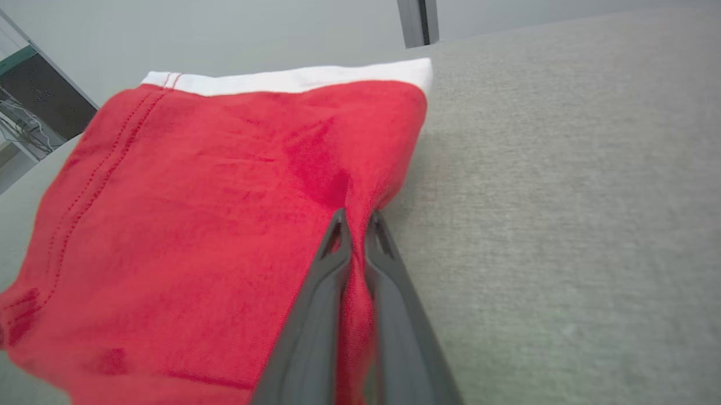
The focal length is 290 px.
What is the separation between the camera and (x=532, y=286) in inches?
3.85

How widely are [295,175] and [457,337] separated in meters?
0.096

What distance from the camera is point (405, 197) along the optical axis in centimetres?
13.9

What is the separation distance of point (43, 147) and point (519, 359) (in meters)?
2.402

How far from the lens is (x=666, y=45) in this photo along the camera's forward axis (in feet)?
0.544

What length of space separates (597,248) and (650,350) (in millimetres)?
35

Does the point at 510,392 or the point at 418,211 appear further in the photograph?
the point at 418,211

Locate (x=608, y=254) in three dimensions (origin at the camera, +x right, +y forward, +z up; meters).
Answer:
(0.087, 0.097, -0.018)

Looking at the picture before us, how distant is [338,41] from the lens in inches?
21.97

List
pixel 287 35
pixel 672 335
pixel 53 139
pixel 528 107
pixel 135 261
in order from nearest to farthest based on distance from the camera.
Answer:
pixel 672 335 → pixel 135 261 → pixel 528 107 → pixel 287 35 → pixel 53 139

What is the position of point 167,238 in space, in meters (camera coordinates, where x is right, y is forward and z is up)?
(-0.088, 0.127, -0.016)

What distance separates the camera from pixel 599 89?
153 millimetres

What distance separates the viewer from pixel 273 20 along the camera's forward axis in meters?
0.552

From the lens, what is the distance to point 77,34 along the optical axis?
0.667 meters

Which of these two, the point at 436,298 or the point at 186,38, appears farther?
the point at 186,38

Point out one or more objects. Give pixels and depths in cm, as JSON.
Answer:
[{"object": "shorts", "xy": [194, 227], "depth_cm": 12.9}]

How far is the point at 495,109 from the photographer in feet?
0.539

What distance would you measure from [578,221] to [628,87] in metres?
0.102
